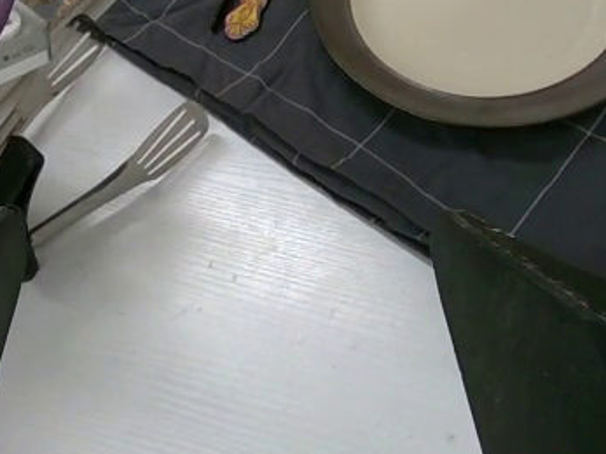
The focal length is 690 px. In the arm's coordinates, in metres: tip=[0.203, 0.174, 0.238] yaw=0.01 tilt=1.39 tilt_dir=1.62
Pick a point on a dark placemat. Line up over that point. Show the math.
Dark placemat: at (510, 151)
Going straight down, the gripper lands at: (351, 399)
Gap right in the image ≈ 0.102 m
Gap up in the image ≈ 0.127 m
Image right, in the arm's axes = (cos(yaw), sin(yaw)) = (cos(0.01), sin(0.01)) = (1.000, 0.010)
Image up, in the arm's axes = (-sin(yaw), cos(yaw)) = (-0.010, 1.000)
Move = gap right * image right + gap up * image up = 0.102 * (1.000, 0.010) + 0.127 * (-0.010, 1.000) = (0.101, 0.128) m
Goal = tip + move = (0.203, 0.174) + (0.101, 0.128) = (0.304, 0.302) m
Distance to move = sqrt(0.101^2 + 0.128^2) = 0.163 m
Lined up before the move (within 0.02 m)? 0.163 >= 0.02, so no
